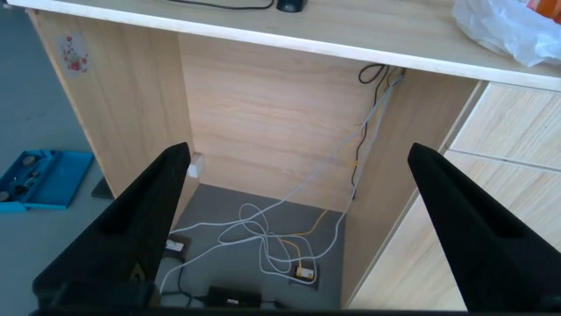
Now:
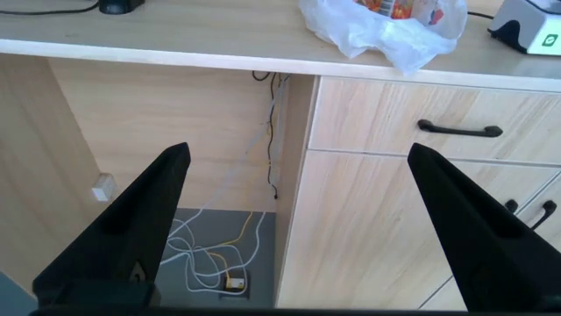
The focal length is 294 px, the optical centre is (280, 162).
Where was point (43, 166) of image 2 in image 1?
[162, 139]
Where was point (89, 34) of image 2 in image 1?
[284, 28]
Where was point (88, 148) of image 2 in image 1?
[191, 129]
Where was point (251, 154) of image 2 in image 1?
[337, 152]
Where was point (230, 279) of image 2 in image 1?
[300, 268]
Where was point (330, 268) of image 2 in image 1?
[422, 270]
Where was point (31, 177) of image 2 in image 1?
[154, 147]
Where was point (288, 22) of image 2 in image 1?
[443, 30]
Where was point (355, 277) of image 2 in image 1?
[444, 285]
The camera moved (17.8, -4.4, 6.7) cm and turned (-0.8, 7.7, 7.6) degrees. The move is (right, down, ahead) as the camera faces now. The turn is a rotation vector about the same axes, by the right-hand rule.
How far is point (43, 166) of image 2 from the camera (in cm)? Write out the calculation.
Match in image 1: (162, 139)
Lens distortion: small
Without the rotation = (162, 139) rotated by (0.8, -7.7, -7.6) degrees = (111, 153)
Shift in x = 111 − 43 = 68 px
Pixels from centre = 111 − 280 = -169 px
Depth = (focal length × move right − pixels from centre × move ahead) / shift = (294 × 17.8 − (-169) × 6.7) / 68 = (5233.2 − (-1132.3)) / 68 = 6365.5 / 68 = 93.6 cm
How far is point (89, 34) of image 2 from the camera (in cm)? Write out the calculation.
Match in image 1: (284, 28)
Lens distortion: small
Without the rotation = (284, 28) rotated by (0.8, -7.7, -7.6) degrees = (226, 25)
Shift in x = 226 − 89 = 137 px
Pixels from centre = 226 − 280 = -54 px
Depth = (focal length × move right − pixels from centre × move ahead) / shift = (294 × 17.8 − (-54) × 6.7) / 137 = (5233.2 − (-361.8)) / 137 = 5595 / 137 = 40.8 cm
